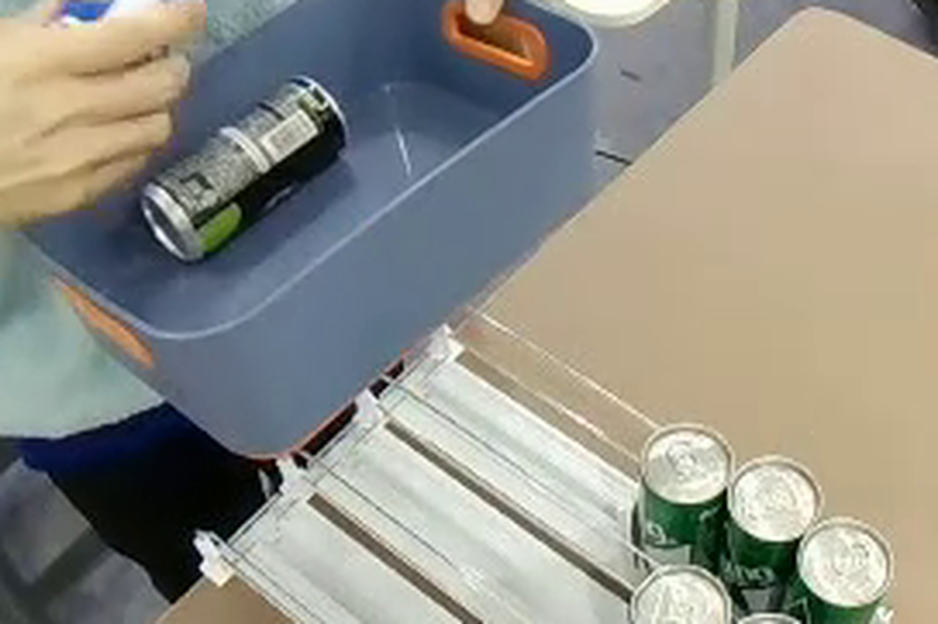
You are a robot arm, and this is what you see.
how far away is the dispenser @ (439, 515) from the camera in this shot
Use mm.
About 821 mm

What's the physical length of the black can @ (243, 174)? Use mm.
About 125 mm

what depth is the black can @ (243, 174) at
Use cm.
About 64.3 cm

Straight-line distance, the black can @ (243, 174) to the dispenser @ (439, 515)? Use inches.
About 10.9 in

